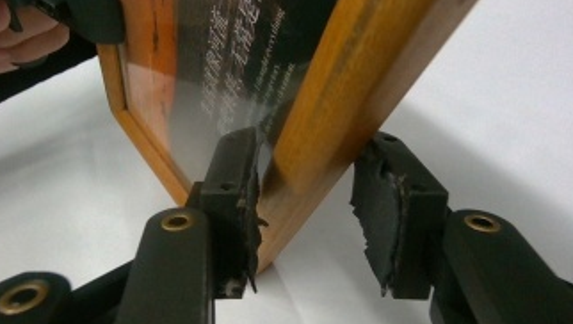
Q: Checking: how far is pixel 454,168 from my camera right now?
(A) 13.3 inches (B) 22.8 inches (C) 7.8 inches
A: (C) 7.8 inches
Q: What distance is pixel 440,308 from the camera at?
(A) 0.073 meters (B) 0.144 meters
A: (A) 0.073 meters
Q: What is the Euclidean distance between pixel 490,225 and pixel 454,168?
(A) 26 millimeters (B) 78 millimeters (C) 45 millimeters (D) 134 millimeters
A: (D) 134 millimeters
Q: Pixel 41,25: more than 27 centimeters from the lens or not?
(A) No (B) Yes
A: (A) No
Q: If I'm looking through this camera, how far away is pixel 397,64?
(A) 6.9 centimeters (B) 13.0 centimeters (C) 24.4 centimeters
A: (A) 6.9 centimeters
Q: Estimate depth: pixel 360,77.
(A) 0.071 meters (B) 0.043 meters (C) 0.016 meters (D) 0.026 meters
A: (A) 0.071 meters
